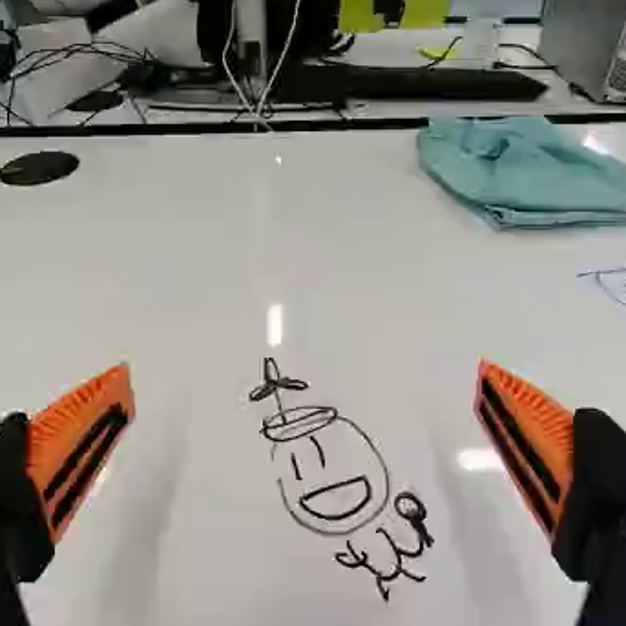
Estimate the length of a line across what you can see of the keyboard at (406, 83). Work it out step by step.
Real size ≈ 42.8 cm
Edges: (278, 83), (544, 83)
Size in the image = 544 - 278 = 266 px
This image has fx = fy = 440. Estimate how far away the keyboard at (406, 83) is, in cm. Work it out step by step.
Depth = focal length · real size / size in the image = 440 · 42.8 / 266 = 70.8 cm
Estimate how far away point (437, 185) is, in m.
0.50
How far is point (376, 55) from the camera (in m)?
0.92
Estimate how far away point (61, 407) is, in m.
0.14
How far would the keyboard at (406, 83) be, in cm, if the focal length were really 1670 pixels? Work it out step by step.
Depth = focal length · real size / size in the image = 1670 · 42.8 / 266 = 268.7 cm
